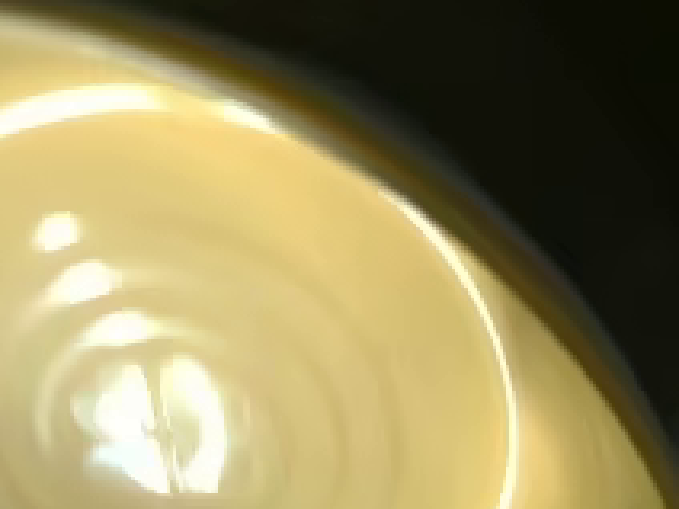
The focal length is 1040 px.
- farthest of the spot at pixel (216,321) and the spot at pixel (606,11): The spot at pixel (216,321).
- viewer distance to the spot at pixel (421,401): 0.14 m.
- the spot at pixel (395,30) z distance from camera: 0.12 m.
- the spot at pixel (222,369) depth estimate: 0.14 m.
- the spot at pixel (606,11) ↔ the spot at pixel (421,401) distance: 0.06 m.
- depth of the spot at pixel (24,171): 0.14 m.
